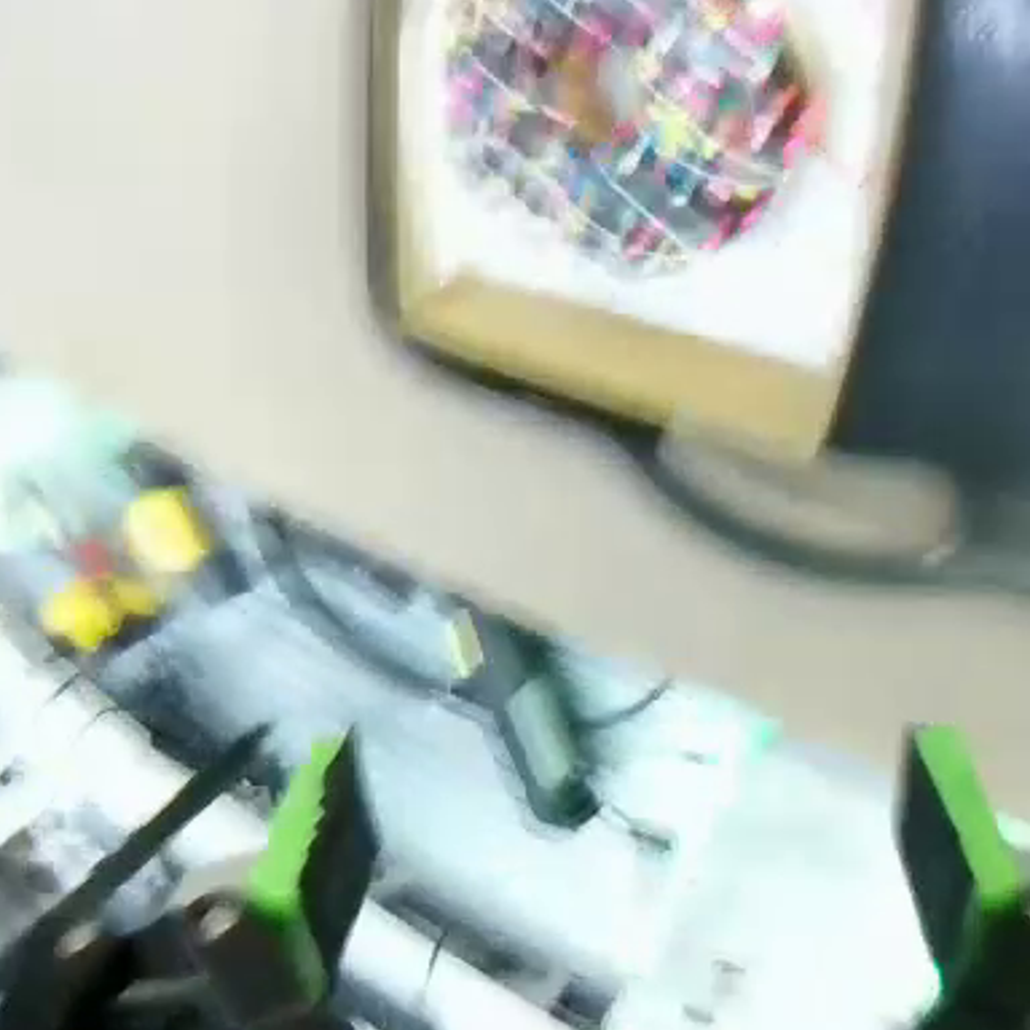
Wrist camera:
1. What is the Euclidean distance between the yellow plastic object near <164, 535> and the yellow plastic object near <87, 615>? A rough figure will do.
7 in
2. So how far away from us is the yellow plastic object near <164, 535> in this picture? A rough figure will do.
27 in
